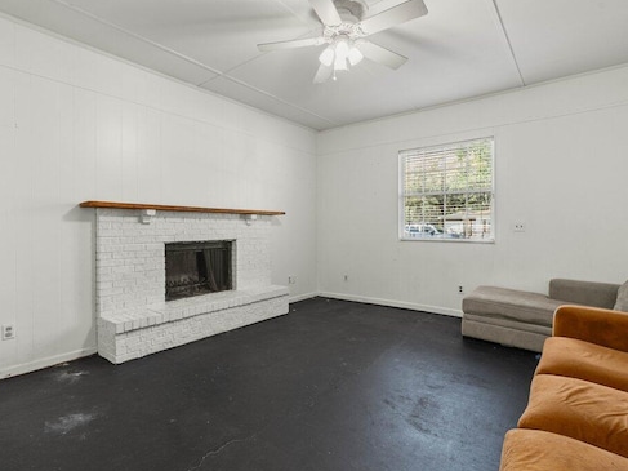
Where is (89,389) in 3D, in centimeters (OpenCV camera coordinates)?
(-165, 113, 239)

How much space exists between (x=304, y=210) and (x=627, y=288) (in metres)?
3.92

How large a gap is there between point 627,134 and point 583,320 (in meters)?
2.46

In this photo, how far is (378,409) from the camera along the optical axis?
7.33 feet

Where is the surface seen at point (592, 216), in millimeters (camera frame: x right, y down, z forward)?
(2931, -204, 3726)

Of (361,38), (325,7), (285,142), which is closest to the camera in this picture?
(325,7)

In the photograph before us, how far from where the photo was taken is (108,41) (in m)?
2.96

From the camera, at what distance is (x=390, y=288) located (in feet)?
16.7

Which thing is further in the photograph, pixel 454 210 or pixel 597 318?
pixel 454 210

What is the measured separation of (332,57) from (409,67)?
1238mm

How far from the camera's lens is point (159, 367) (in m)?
2.81

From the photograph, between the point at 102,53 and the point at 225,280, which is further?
the point at 225,280

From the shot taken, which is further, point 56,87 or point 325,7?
point 56,87

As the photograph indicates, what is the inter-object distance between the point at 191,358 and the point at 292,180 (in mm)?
3163

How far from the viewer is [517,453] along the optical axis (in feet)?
3.75

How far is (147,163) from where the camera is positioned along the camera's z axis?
3508 millimetres

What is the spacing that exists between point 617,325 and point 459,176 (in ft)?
9.11

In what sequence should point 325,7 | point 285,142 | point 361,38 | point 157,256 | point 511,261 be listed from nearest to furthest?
point 325,7, point 361,38, point 157,256, point 511,261, point 285,142

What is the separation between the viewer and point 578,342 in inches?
85.6

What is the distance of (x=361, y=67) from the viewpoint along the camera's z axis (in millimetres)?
3520

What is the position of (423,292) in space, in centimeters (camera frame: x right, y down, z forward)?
(151, 79, 479)

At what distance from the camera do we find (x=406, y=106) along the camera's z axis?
15.4ft

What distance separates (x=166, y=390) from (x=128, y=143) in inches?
94.5
